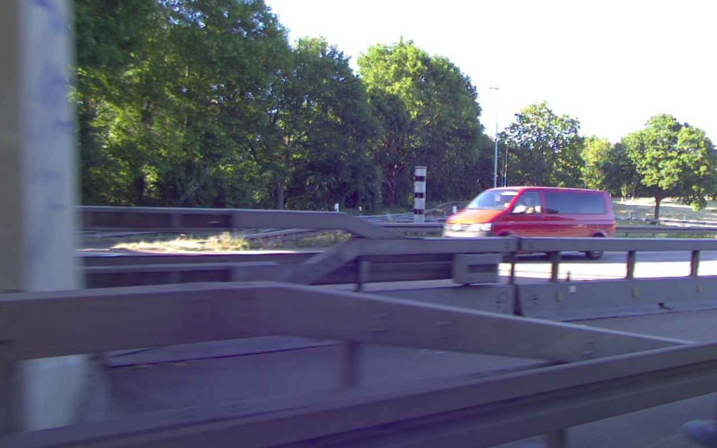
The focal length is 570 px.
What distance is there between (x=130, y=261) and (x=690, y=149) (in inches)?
3012

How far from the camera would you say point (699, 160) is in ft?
224

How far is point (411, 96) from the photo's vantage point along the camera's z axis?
50.3 meters

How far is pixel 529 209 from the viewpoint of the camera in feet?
47.2

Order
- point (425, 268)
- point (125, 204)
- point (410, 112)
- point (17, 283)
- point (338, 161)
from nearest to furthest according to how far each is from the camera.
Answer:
1. point (17, 283)
2. point (125, 204)
3. point (425, 268)
4. point (338, 161)
5. point (410, 112)

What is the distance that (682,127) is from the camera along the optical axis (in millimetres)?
68635

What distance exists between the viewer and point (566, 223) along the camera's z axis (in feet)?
49.0

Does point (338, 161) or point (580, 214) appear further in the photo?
point (338, 161)

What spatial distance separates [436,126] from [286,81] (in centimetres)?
2448

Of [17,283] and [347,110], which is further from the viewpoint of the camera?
[347,110]

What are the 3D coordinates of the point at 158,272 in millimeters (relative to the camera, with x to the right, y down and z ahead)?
(-1680, 387, 4900)

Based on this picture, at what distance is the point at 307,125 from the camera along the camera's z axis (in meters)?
37.2

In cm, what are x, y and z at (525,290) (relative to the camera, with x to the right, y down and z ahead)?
(196, 75, 656)

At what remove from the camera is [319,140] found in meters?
35.0

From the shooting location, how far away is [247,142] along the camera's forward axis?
3811cm

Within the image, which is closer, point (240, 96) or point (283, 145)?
point (240, 96)

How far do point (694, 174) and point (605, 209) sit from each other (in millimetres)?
63813

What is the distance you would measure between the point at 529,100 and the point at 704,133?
22.5 meters

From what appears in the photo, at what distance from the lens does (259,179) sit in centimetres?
3476

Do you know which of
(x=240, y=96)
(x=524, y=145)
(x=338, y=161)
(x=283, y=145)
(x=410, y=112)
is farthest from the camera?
(x=524, y=145)

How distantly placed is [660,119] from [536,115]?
17.1 meters

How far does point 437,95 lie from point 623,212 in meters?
38.2

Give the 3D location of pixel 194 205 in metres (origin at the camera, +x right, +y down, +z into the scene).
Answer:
(-1.37, -0.15, 4.84)
